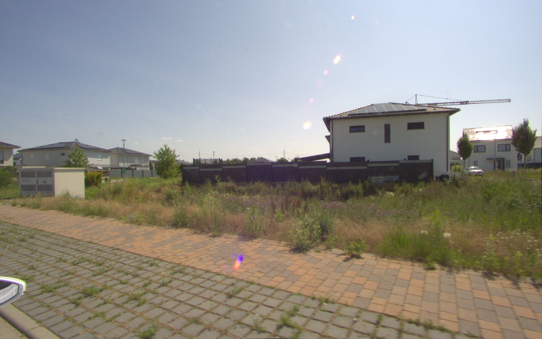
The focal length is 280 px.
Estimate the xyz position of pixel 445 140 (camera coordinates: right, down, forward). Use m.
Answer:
(15.89, -2.98, 25.23)

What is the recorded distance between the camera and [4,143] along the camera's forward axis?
4354 cm

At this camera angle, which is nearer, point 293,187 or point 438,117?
point 293,187

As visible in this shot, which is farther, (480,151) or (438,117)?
(480,151)

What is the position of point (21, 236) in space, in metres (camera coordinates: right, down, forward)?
(-5.66, 1.34, 6.28)

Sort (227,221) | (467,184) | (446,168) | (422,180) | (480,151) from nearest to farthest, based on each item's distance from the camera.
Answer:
(227,221), (467,184), (422,180), (446,168), (480,151)

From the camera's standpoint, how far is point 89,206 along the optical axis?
31.2 ft

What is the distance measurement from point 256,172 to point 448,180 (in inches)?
638

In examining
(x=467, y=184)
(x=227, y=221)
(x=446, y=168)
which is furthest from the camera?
(x=446, y=168)

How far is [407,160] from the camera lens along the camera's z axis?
26.1m

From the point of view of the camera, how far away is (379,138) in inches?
1052

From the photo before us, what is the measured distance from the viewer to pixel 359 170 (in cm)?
2388

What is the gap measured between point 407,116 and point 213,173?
763 inches

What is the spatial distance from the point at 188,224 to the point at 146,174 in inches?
1972

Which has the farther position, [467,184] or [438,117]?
[438,117]

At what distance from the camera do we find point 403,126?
26.2 m

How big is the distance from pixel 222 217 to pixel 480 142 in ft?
204

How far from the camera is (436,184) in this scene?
21.8 metres

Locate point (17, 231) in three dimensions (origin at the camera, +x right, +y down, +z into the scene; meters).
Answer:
(-6.40, 1.37, 6.98)

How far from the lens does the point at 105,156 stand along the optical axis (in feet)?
193

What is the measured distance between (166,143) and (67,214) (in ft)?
92.6

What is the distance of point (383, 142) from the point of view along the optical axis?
87.4ft

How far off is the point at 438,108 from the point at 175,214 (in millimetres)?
26929
